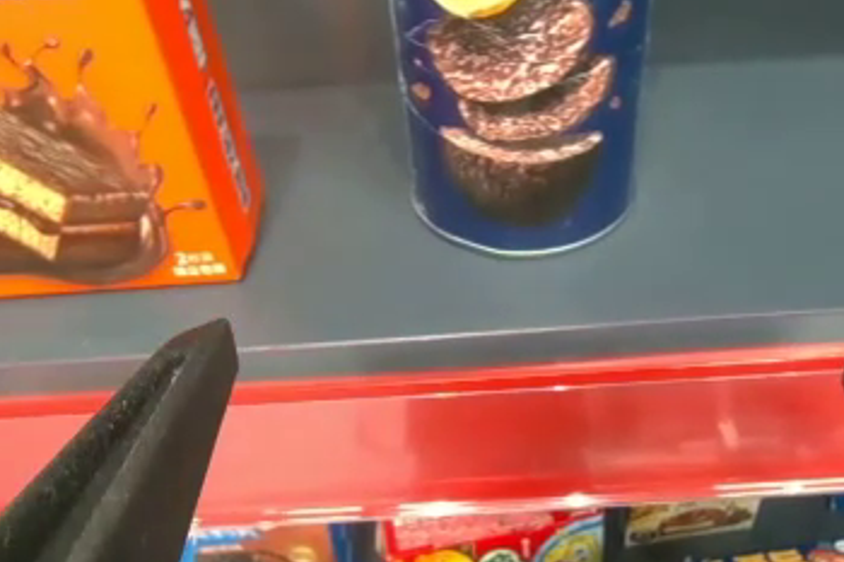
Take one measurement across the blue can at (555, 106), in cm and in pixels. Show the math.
True size ≈ 6.1 cm
Edges: (406, 106), (637, 106)
Size in pixels = 637 - 406 = 231 px
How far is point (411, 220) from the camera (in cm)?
24.3
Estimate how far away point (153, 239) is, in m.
0.217
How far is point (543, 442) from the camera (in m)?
0.212
